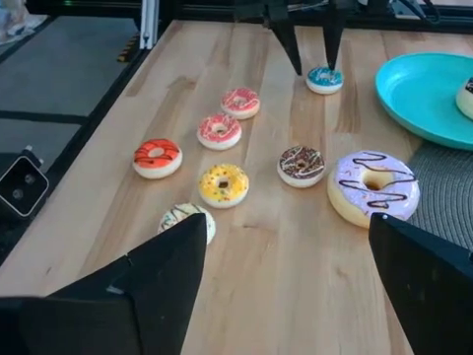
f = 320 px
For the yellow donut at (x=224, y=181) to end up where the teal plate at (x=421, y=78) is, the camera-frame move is 10.2 in to the right, 5.6 in up and 5.3 in forward.
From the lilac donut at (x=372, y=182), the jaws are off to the left as seen in the photo.
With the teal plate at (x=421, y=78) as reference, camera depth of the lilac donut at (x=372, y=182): closer.
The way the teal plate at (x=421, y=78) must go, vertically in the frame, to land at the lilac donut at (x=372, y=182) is down.
